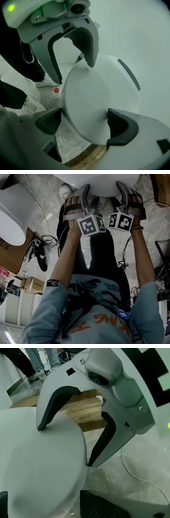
If you stretched a string from the surface at (104, 449) straight to the surface at (105, 492), how long would it be?
1: 195.9 cm
2: 47.2 cm
3: 96.2 cm
-> 2
what depth is the surface at (112, 458) at
1: 28.8 cm
2: 138.8 cm
3: 304.7 cm
4: 63.3 cm
-> 4
Seen from the camera, which is farther off, the surface at (6, 405) or the surface at (105, 492)?
1: the surface at (105, 492)
2: the surface at (6, 405)
-> 2
Find the distance between the surface at (77, 453) and the surface at (6, 405).
1: 262.7 cm
2: 560.2 cm
3: 123.2 cm
-> 3
The surface at (77, 453) — depth?
1: 47.9 cm
2: 12.8 cm
3: 24.8 cm
4: 6.6 cm
-> 2
